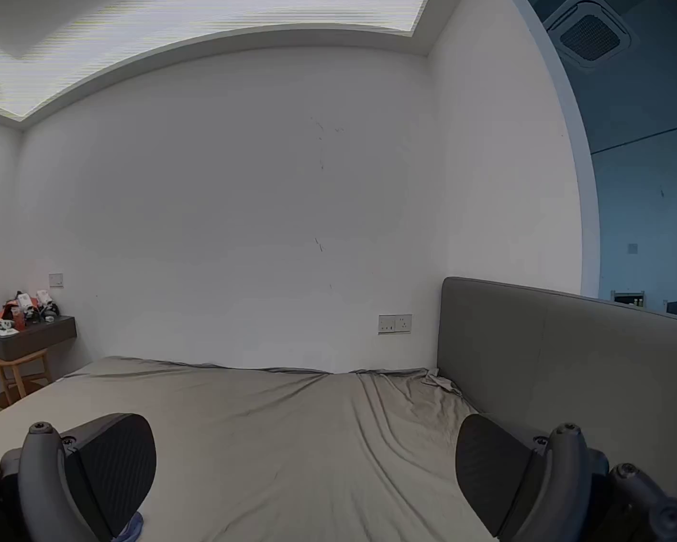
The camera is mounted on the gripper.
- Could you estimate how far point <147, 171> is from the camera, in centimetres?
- Around 121.4 cm.
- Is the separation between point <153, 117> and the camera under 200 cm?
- yes
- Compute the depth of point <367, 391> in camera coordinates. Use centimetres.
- Roughly 114.0 cm from the viewpoint.
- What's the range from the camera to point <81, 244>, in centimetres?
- 117.6 cm, roughly.
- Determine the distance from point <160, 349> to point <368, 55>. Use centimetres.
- About 212.1 cm, straight-line.
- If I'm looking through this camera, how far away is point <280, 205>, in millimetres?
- Somewhere near 1306 mm.
